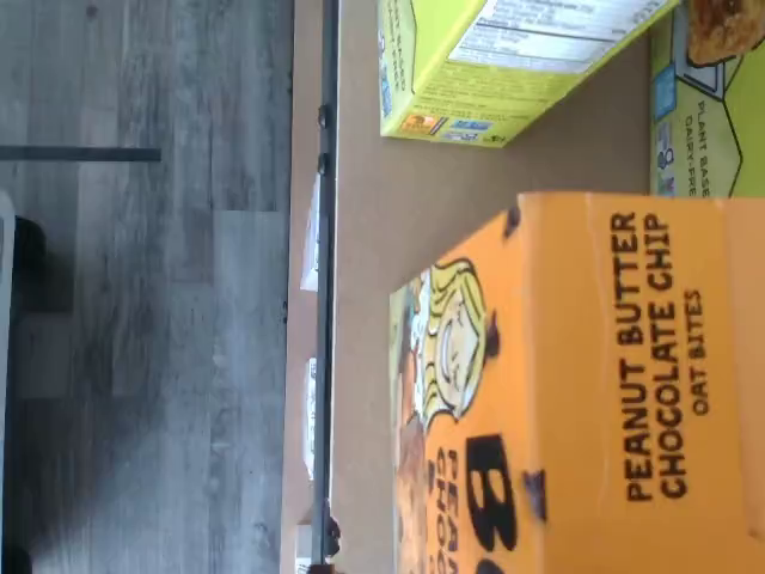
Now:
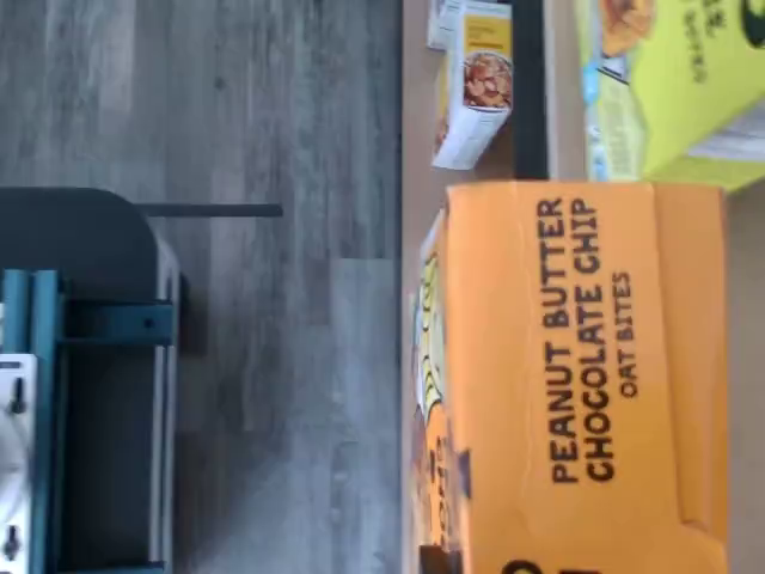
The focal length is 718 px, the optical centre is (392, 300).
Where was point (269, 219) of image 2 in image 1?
[145, 164]
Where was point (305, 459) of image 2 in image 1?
[182, 427]
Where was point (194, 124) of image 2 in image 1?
[61, 56]
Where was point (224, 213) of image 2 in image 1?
[93, 156]
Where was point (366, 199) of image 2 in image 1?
[255, 145]
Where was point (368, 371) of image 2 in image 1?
[254, 332]
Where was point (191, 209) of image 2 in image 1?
[56, 151]
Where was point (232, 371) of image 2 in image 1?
[101, 331]
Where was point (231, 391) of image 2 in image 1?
[99, 353]
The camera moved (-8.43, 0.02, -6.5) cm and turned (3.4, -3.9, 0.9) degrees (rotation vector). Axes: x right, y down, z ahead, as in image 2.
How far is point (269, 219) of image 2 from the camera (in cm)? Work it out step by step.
Match in image 1: (145, 164)
Lens distortion: small
Without the rotation = (145, 164) rotated by (-3.4, 3.9, -0.9) degrees = (199, 213)
Parallax in x = 199 - 269 = -70 px
Pixels from centre = 199 - 392 = -193 px
Depth = (focal length * move right - pixels from centre * move ahead) / parallax = (718 * (-8.43) - (-193) * (-6.5)) / (-70) = (-6052.74 - 1254.5) / (-70) = -7307.24 / (-70) = 104.4 cm
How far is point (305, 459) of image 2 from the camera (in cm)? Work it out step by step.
Match in image 1: (182, 427)
Lens distortion: small
Without the rotation = (182, 427) rotated by (-3.4, 3.9, -0.9) degrees = (234, 472)
Parallax in x = 234 - 305 = -71 px
Pixels from centre = 234 - 392 = -158 px
Depth = (focal length * move right - pixels from centre * move ahead) / parallax = (718 * (-8.43) - (-158) * (-6.5)) / (-71) = (-6052.74 - 1027) / (-71) = -7079.74 / (-71) = 99.7 cm
